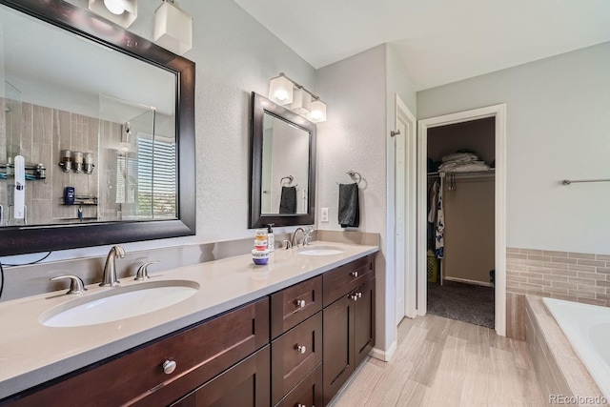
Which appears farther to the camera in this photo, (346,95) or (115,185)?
(346,95)

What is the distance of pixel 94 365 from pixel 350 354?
1447mm

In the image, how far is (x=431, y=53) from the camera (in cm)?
212

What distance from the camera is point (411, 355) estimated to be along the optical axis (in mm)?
2008

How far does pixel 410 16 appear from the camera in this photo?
5.54ft

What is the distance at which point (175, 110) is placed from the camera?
125cm

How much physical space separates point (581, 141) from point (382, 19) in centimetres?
188

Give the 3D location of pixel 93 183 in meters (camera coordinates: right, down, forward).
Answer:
(-0.84, -0.08, 0.99)

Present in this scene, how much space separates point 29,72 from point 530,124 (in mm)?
3246

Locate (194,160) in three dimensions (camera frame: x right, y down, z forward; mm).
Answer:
(-577, -225, 1314)

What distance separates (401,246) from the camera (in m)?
2.42

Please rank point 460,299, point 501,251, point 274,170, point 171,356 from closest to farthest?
point 171,356 < point 274,170 < point 501,251 < point 460,299

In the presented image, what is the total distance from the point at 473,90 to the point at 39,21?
10.2ft

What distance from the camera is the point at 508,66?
2289 millimetres

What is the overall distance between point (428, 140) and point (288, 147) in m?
2.93

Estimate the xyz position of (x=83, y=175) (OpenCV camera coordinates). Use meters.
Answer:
(-0.86, -0.11, 0.97)

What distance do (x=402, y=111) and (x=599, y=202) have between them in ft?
5.45

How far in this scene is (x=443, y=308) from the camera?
2.85 meters

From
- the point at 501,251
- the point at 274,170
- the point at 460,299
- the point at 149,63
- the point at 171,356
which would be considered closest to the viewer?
the point at 171,356

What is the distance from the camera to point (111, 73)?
3.46 feet

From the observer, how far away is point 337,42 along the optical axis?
6.38ft

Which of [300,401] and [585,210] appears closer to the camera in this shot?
[300,401]

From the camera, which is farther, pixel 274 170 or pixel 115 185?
pixel 274 170
